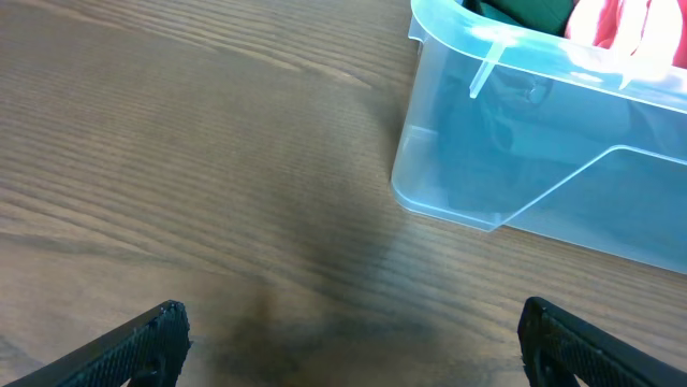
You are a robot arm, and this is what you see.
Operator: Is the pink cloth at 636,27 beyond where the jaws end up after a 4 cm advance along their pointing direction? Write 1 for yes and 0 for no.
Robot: 1
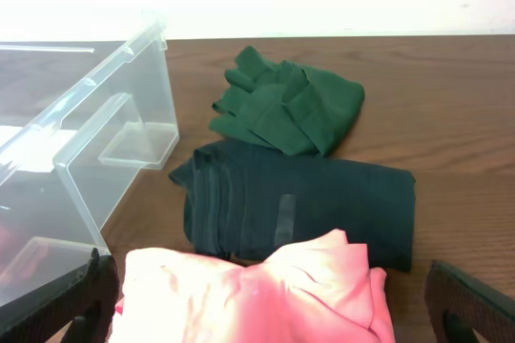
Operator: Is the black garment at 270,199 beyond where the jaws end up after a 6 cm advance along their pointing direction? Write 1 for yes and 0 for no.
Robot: 1
